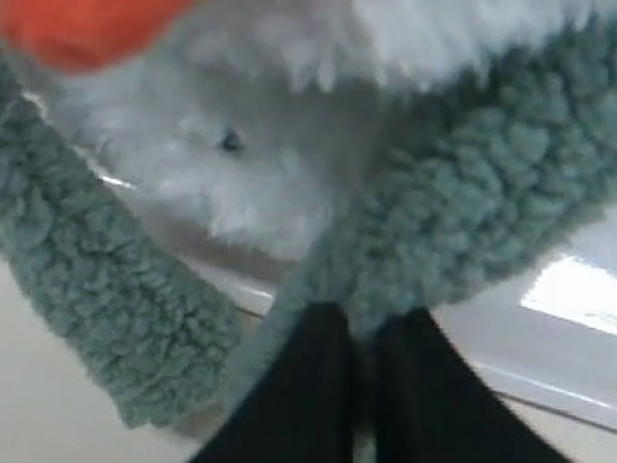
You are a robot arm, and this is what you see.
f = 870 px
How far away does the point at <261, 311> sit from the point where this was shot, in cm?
21.3cm or so.
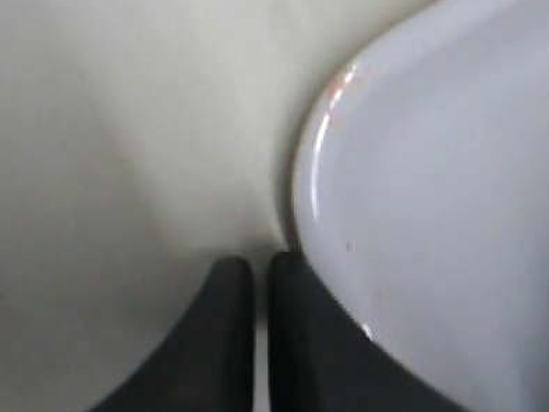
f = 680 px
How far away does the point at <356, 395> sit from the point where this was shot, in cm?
7.5cm or so.
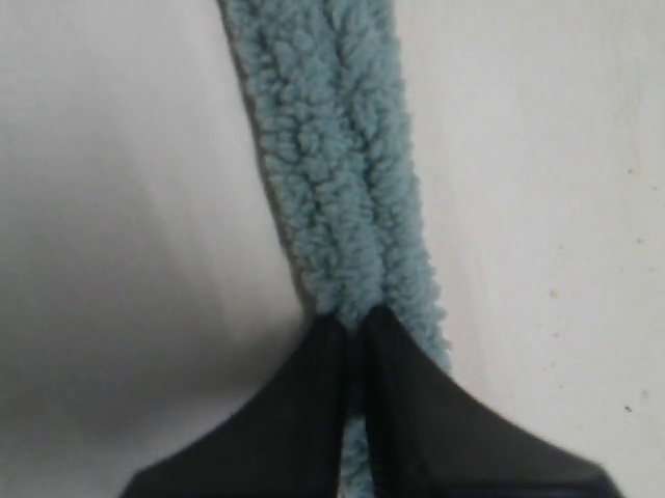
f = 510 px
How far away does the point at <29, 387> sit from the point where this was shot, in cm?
9.4cm or so.
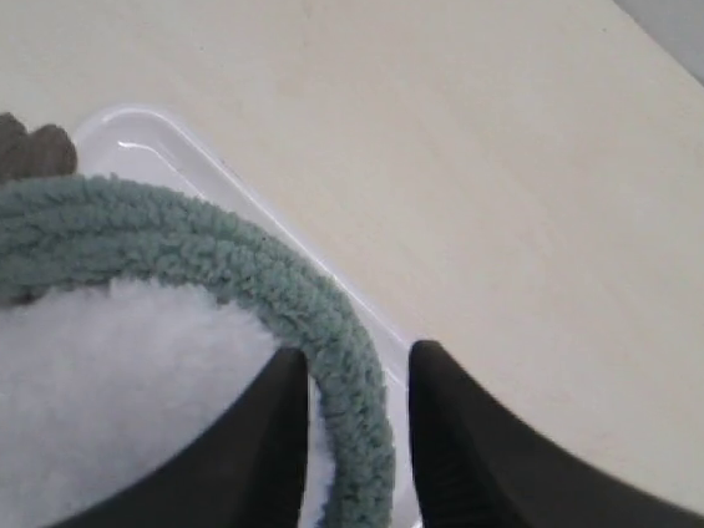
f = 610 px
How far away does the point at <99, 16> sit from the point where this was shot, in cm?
32.9cm or so.
